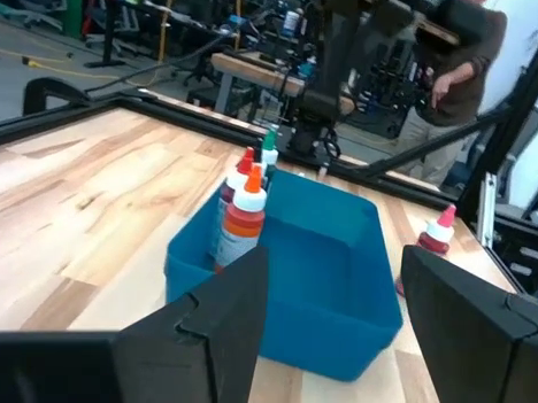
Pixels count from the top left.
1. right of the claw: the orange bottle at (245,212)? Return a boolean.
false
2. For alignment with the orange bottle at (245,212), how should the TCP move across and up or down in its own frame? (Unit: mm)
left by 63 mm, down by 67 mm
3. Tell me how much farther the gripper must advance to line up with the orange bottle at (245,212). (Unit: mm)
around 206 mm
